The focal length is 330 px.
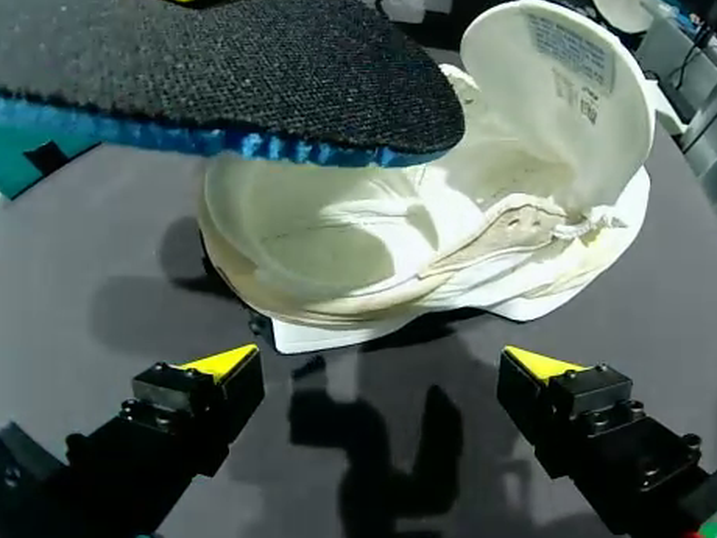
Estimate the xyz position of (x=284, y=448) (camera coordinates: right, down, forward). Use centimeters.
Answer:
(-4.8, 11.1, 17.9)

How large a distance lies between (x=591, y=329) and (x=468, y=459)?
122mm

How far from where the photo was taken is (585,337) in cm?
18.6

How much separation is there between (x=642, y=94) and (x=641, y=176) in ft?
0.544

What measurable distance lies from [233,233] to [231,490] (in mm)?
174

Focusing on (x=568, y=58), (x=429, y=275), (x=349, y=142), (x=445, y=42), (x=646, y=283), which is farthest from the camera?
(x=445, y=42)

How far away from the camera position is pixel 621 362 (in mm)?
176

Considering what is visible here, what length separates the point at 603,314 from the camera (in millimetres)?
190

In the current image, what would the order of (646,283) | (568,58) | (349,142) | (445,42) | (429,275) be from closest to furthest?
1. (349,142)
2. (568,58)
3. (429,275)
4. (646,283)
5. (445,42)

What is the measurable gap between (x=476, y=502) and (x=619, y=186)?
0.628 ft

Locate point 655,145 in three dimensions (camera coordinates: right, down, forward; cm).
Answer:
(33.0, -13.0, 23.6)

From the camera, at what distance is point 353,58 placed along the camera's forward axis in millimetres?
60

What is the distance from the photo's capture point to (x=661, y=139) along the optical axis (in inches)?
9.41

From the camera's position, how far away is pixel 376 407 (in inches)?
7.32

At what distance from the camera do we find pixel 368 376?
0.631 feet

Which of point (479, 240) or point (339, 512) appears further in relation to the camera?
point (339, 512)

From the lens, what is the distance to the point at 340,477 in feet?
0.563

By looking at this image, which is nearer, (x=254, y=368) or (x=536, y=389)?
(x=536, y=389)

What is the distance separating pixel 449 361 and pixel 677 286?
22.2cm

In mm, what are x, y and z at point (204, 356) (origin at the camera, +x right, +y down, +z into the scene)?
(-104, 60, 201)

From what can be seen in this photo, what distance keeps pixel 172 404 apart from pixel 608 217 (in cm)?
17.5

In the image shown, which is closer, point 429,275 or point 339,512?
point 429,275

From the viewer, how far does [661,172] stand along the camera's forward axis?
0.738ft
